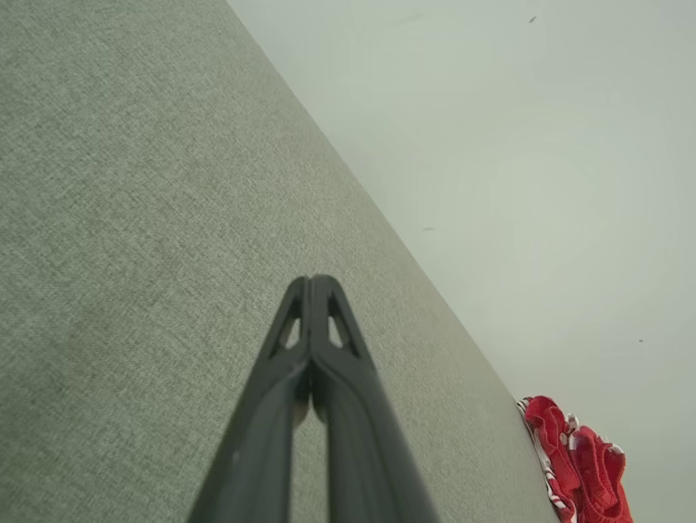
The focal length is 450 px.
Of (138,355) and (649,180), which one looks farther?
(649,180)

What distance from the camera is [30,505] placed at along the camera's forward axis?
107 millimetres

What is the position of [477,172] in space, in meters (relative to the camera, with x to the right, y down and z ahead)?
(0.172, -0.120, 0.633)

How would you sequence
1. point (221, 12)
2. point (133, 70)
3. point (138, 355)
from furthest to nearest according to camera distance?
point (221, 12), point (133, 70), point (138, 355)

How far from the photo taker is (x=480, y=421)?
1.330 feet

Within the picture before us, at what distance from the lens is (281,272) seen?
233mm

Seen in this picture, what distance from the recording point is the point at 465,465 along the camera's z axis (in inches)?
12.99

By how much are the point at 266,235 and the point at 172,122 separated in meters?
0.07

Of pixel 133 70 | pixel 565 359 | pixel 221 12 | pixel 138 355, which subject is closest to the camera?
pixel 138 355

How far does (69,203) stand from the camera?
147 mm

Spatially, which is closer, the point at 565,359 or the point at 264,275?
the point at 264,275

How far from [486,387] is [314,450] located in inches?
12.98

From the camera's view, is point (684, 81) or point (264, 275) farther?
point (684, 81)

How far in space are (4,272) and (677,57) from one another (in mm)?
702

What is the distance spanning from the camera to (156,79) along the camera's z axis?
0.21 metres

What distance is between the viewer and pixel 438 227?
2.223ft

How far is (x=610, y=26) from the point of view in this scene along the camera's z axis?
0.54 metres

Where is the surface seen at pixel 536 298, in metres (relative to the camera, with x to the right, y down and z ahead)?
(0.294, 0.059, 0.737)

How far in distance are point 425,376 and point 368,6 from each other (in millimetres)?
423

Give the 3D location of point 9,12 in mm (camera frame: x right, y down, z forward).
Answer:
(-128, -95, 156)

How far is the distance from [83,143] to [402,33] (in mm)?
467

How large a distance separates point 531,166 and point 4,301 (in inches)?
24.71

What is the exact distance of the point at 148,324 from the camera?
6.12 inches
